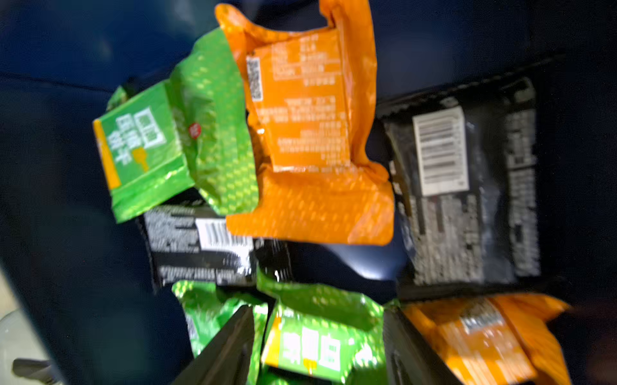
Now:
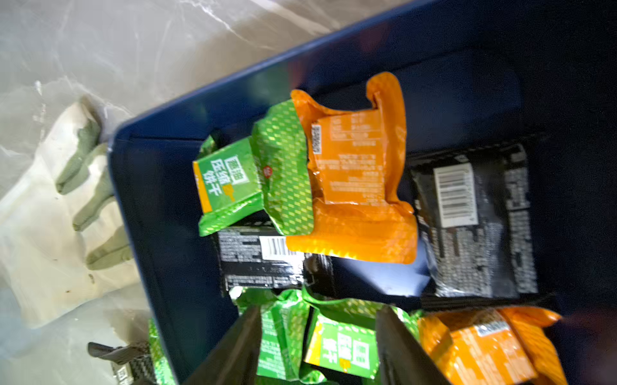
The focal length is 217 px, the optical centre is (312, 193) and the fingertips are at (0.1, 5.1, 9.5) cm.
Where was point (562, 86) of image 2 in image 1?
out of view
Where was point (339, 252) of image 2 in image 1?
[296, 235]
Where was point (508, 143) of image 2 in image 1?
[512, 74]
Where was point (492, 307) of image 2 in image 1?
[482, 296]
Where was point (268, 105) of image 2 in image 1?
[192, 38]
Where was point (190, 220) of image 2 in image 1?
[98, 200]
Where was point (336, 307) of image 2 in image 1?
[303, 296]
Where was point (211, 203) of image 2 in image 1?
[119, 176]
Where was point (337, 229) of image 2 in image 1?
[292, 204]
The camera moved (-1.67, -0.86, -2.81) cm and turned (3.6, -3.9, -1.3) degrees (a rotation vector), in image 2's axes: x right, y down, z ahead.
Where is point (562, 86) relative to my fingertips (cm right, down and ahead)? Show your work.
Same point in image 1: out of view, so can't triangulate
Depth ≈ 7.5 cm
Right of the camera ≈ 8.7 cm
Down from the camera ≈ -3.5 cm
Offset = (right, down, depth) - fingertips = (8.7, -3.5, 7.5) - (0.1, 5.1, 9.5) = (8.6, -8.6, -2.0) cm
Between the fingers? no
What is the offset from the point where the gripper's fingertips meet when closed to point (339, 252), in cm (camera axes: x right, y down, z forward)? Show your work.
Same point in image 1: (296, 235)
Lens distortion: small
Without the rotation = (296, 235) rotated by (-3.6, 3.9, 1.3) degrees = (310, 249)
Shift in x = 310 - 339 = -29 px
Pixels from centre = 310 - 312 = -2 px
Depth = (focal length × move right - pixels from centre × move ahead) / shift = (217 × (-1.67) - (-2) × (-2.81)) / (-29) = (-362.39 - 5.62) / (-29) = -368.01 / (-29) = 12.7 cm
Right of the camera ≈ 1.6 cm
Down from the camera ≈ 3.3 cm
Offset = (right, down, depth) - fingertips = (1.6, 3.3, 12.7) - (0.1, 5.1, 9.5) = (1.5, -1.8, 3.2) cm
Between the fingers? no
